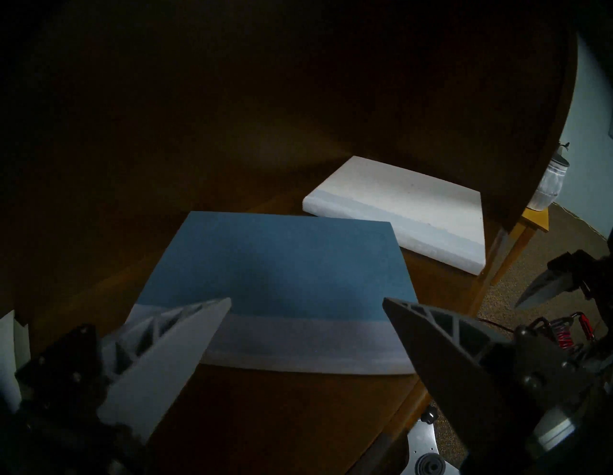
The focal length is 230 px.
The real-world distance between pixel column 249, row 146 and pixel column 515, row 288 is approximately 161.5 centimeters.
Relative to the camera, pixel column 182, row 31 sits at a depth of 16.9 centimeters.
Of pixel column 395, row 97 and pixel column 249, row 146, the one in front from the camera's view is pixel column 249, row 146.
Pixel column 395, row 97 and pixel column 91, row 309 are 54.7 centimeters apart.
